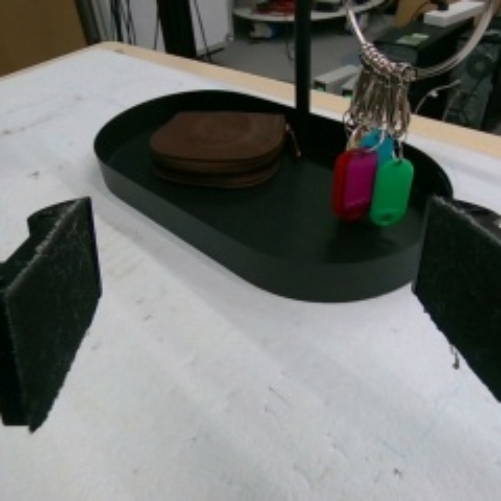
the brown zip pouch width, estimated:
0.103 m
